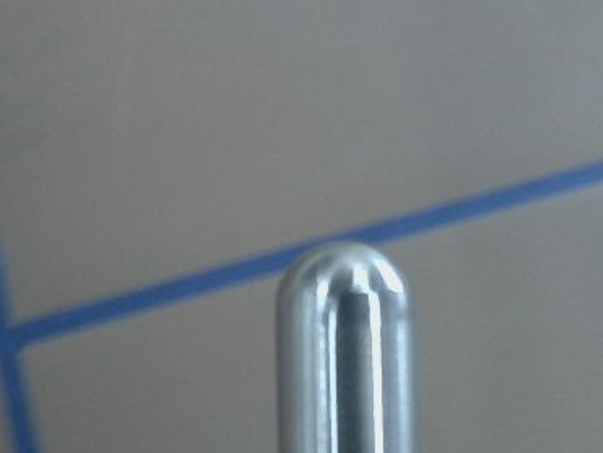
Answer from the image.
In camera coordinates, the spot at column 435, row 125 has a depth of 34.3 cm.
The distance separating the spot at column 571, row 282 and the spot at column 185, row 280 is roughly 17.2 cm.
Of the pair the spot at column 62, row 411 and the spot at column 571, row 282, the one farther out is the spot at column 571, row 282.
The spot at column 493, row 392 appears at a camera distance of 32.0 cm.
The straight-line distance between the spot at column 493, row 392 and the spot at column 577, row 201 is 9.8 cm.
